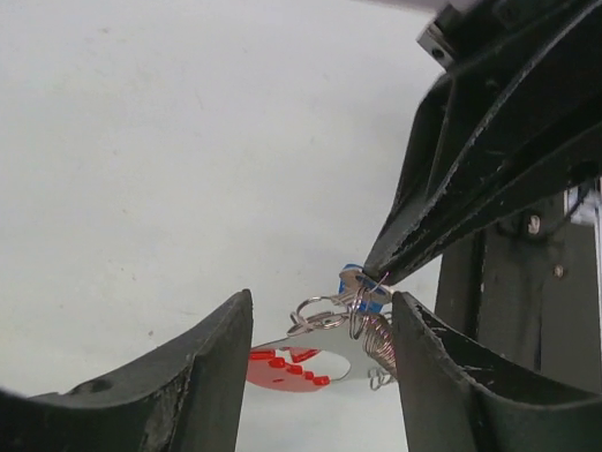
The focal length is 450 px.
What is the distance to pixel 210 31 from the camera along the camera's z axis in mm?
603

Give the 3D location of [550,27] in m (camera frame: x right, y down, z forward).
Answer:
(0.071, -0.057, 0.126)

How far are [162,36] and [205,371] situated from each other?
0.594 m

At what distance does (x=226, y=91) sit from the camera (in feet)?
1.813

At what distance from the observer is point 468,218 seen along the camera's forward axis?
15.0 cm

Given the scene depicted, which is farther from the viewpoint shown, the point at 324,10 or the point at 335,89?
the point at 324,10

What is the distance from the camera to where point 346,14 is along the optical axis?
63.3cm

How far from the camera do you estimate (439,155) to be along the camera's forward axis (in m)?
0.163

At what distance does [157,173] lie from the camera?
0.491 m

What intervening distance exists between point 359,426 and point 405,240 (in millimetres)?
266

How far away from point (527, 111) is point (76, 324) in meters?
0.405

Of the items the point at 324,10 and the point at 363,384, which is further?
the point at 324,10

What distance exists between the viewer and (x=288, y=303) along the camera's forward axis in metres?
0.422

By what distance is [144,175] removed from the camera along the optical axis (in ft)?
1.603

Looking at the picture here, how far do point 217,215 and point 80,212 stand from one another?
0.137 metres

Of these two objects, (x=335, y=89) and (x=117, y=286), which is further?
(x=335, y=89)

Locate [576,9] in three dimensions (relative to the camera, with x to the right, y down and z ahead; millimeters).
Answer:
(72, -56, 116)
